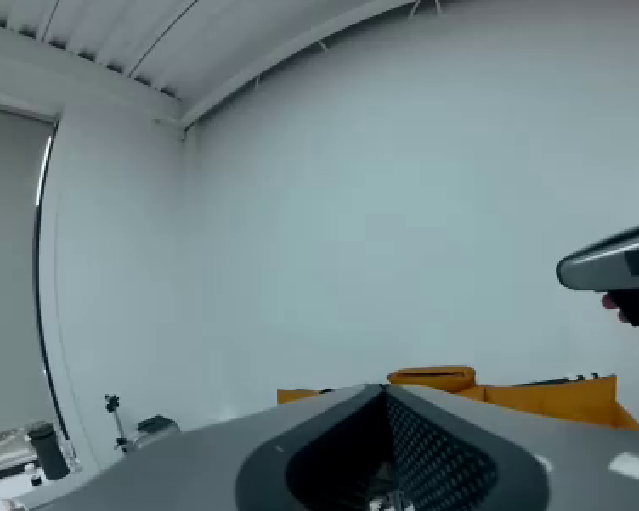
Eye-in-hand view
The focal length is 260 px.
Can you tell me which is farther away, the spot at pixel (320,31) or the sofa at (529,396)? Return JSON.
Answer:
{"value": "spot at pixel (320,31)"}
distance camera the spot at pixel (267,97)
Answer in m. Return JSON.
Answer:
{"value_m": 1.84}
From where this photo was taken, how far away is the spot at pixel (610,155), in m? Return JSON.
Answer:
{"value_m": 0.67}
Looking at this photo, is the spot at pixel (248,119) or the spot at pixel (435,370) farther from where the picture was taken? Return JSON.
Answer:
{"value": "spot at pixel (248,119)"}
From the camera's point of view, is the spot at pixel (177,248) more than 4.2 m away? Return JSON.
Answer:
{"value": false}
